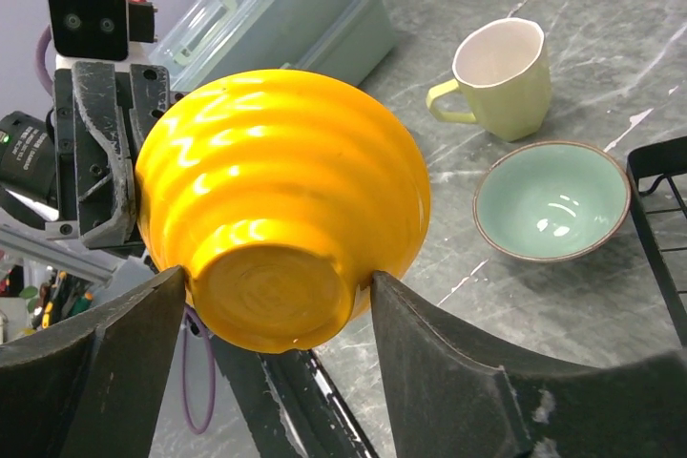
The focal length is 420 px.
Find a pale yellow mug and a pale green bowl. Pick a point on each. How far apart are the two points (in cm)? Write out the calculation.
Pale yellow mug: at (521, 80), depth ≈ 38.2 cm
Pale green bowl: at (552, 195), depth ≈ 39.2 cm
Difference across the image ≈ 11.2 cm
Depth difference = 39.2 − 38.2 = 1.0 cm
Distance = √(difference across the image² + depth difference²) = √(11.2² + 1.0²) = 11.2 cm
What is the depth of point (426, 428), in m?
0.09
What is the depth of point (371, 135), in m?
0.14
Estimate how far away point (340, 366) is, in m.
0.48
